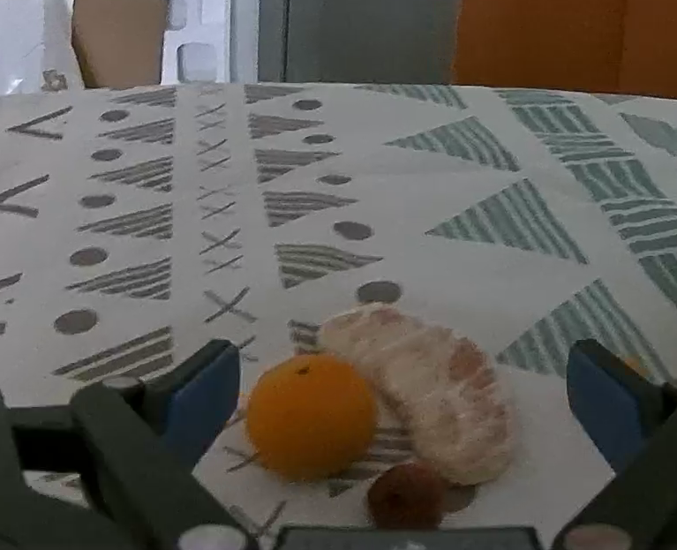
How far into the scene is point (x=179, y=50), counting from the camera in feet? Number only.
5.2
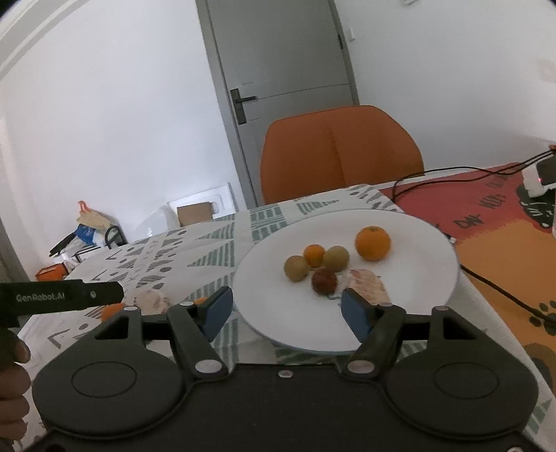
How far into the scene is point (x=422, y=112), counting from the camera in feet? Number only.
3.1
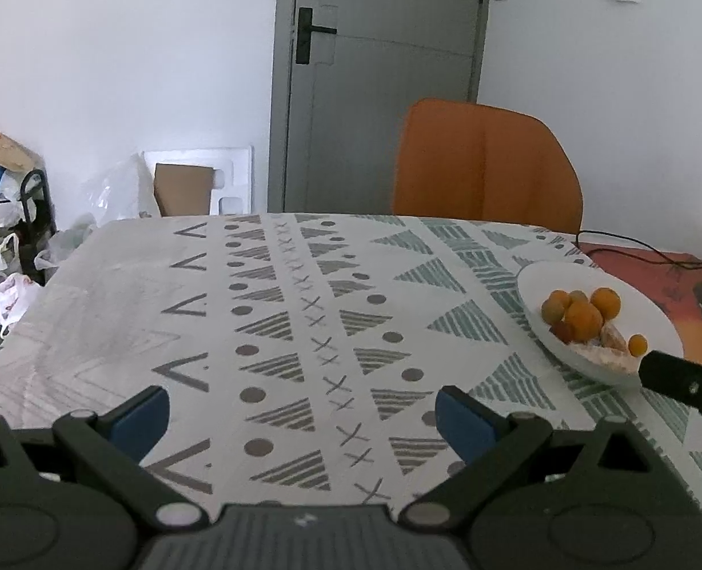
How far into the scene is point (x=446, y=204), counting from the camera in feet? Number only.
2.8
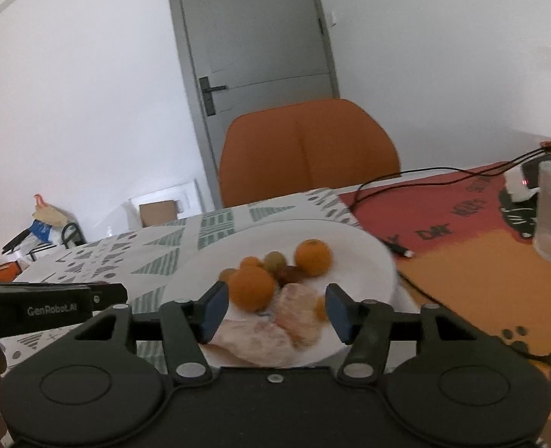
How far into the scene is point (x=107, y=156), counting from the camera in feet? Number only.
5.1
